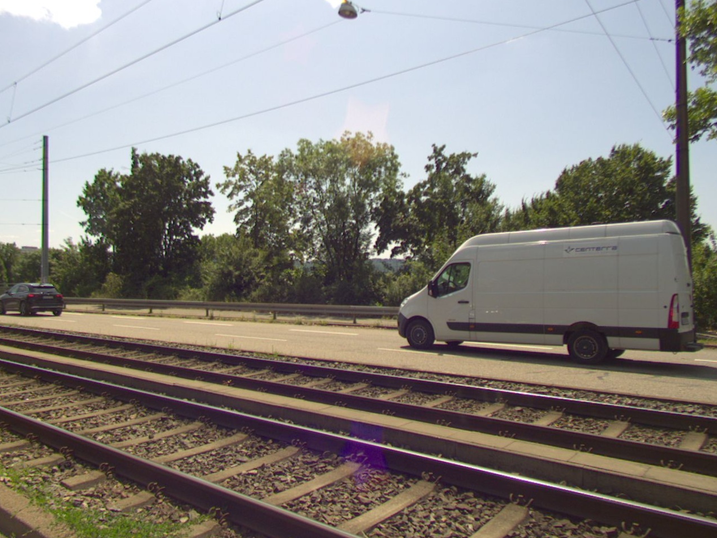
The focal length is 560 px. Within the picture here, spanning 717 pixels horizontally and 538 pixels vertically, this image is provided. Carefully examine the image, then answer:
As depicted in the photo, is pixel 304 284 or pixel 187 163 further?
pixel 187 163

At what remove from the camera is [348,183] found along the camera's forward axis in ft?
118

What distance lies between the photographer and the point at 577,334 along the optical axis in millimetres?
11658

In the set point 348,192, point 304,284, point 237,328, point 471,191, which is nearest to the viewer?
point 237,328

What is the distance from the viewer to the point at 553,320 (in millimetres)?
11936

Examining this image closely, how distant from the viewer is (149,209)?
1377 inches

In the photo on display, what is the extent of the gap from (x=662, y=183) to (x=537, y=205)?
7517 mm

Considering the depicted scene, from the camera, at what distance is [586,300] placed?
11.6 metres

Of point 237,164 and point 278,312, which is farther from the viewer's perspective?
point 237,164

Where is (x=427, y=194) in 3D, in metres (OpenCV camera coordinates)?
(3.34, -3.57, 28.45)

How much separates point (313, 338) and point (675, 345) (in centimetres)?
943

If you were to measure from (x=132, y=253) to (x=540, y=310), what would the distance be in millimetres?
31367

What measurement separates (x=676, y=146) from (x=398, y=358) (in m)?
14.4

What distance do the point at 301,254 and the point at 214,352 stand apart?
20.2 m

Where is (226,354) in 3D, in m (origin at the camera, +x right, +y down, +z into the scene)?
(-2.69, 1.68, 11.21)

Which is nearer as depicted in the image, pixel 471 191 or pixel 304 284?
pixel 304 284

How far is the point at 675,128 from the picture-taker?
22.3 m

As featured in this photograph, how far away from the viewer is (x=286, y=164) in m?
31.1

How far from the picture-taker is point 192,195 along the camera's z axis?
3868cm

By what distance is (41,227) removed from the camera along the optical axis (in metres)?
41.7

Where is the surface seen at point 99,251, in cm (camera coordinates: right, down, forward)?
(-2149, -146, 4485)

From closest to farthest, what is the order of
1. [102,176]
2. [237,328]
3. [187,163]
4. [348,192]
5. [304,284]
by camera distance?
[237,328] < [304,284] < [348,192] < [187,163] < [102,176]

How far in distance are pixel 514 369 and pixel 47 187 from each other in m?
42.5
